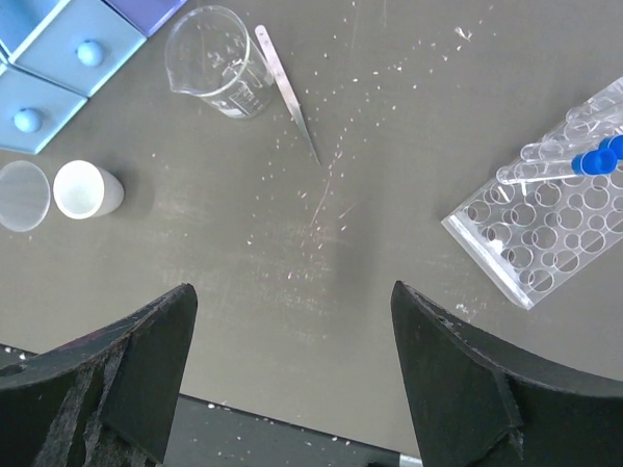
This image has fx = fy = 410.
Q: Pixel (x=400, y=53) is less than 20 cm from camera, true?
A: no
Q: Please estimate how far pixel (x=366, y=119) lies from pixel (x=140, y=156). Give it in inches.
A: 7.5 in
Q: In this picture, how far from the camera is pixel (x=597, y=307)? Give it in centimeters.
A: 27.8 cm
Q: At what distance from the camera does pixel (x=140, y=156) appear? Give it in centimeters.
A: 34.2 cm
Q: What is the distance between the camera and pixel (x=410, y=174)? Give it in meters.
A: 0.302 m
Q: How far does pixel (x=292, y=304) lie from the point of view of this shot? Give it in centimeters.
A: 31.7 cm
